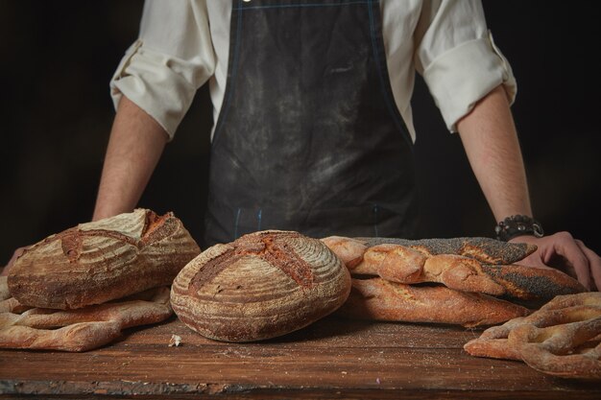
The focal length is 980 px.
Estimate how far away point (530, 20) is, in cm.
187.7
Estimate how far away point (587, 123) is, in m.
1.978
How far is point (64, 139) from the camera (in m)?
1.886
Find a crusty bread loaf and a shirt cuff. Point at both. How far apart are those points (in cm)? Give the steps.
Crusty bread loaf: at (455, 266), depth ≈ 124.1 cm
Shirt cuff: at (468, 78), depth ≈ 172.2 cm
Offset in the image plane ≈ 31.3 cm
Depth offset = 172.2 − 124.1 = 48.1 cm
Straight-line distance = √(offset in the image plane² + depth offset²) = √(31.3² + 48.1²) = 57.4 cm
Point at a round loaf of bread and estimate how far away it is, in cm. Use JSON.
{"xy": [259, 286], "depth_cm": 120.3}
